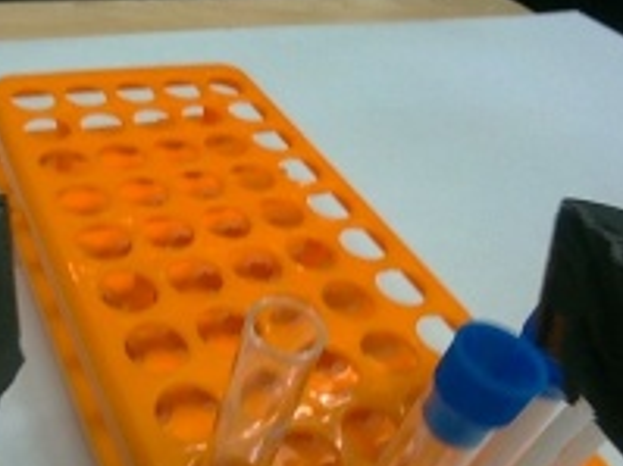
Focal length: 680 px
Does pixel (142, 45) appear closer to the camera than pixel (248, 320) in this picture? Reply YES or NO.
NO
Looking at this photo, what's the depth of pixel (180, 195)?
In this image, the depth of pixel (180, 195) is roughly 241 millimeters.
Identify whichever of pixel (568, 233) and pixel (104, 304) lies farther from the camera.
Of pixel (568, 233) and pixel (104, 304), the one with the larger depth is pixel (104, 304).
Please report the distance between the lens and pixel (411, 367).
Pixel (411, 367) is at a depth of 214 millimeters.
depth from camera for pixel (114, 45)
Measured from the camera, pixel (114, 45) is 412 millimeters away.
